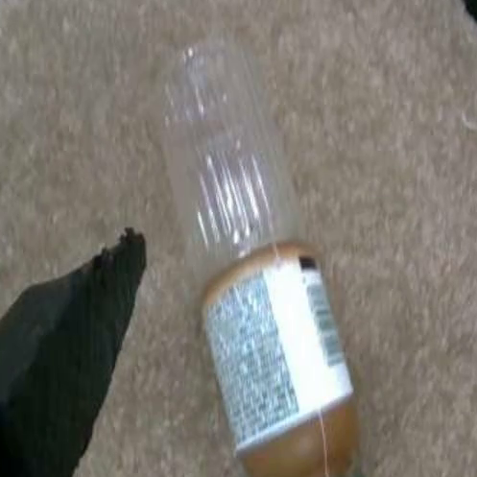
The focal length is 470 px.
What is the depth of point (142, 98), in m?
0.23
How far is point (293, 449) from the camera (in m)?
0.17
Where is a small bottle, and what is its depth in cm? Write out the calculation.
Location: (269, 323)
Edge pixels: (203, 317), (324, 286)
Apparent size = sqrt((324 - 203)^2 + (317 - 286)^2) = 125 px
True size: about 5.0 cm
Depth = focal length * true size / apparent size = 470 * 5.0 / 125 = 18.8 cm
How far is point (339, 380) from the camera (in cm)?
18.2
